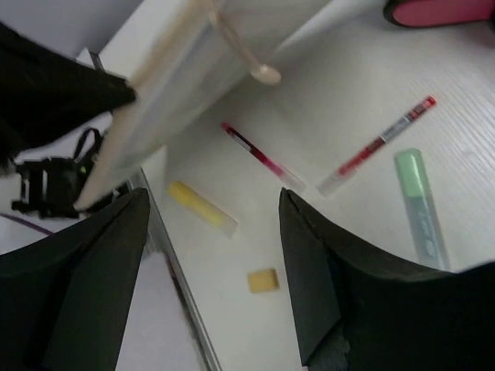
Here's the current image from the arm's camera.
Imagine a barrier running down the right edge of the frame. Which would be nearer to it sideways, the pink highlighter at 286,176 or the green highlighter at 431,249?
the green highlighter

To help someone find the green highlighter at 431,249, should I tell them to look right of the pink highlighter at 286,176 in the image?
yes

